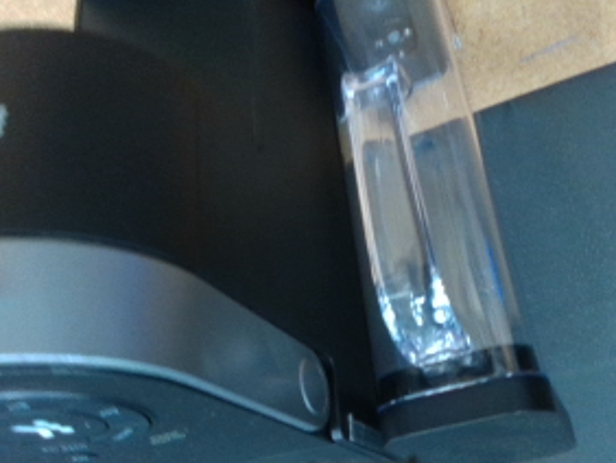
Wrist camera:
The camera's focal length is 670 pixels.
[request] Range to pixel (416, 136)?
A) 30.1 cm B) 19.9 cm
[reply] A)
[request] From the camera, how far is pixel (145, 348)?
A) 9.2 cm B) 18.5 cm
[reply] B)
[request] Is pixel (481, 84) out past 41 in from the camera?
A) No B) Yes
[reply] A)
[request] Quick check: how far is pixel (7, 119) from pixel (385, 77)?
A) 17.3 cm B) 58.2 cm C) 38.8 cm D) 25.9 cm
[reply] A)
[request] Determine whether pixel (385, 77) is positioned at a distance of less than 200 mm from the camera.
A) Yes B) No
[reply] B)
